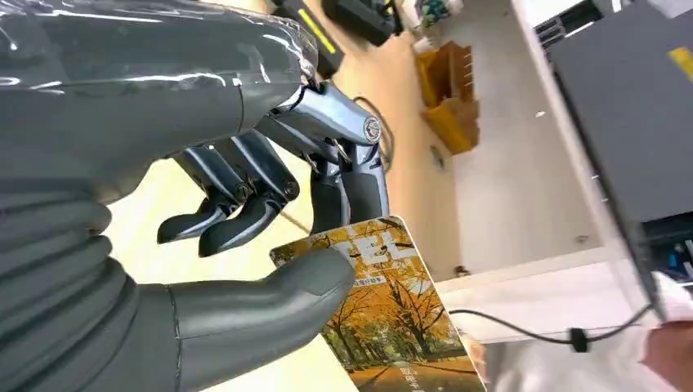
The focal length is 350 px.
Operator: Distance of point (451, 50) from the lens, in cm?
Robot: I'd estimate 81.7 centimeters.
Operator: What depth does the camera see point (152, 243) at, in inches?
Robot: The camera is 9.3 inches from point (152, 243).
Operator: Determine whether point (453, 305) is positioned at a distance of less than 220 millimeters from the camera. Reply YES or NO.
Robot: NO
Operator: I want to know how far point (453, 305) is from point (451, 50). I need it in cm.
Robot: Somewhere around 61.2 centimeters.
